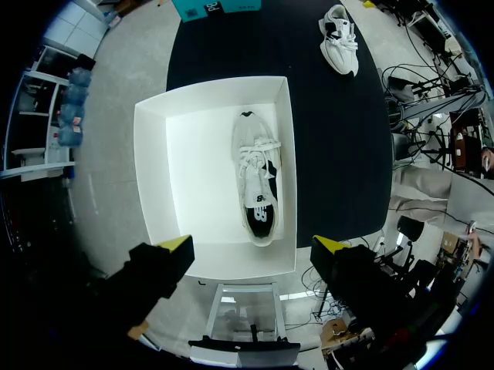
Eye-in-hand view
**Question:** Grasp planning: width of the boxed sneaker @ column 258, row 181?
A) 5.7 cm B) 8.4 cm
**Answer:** B

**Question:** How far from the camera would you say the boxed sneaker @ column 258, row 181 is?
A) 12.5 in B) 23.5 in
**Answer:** A

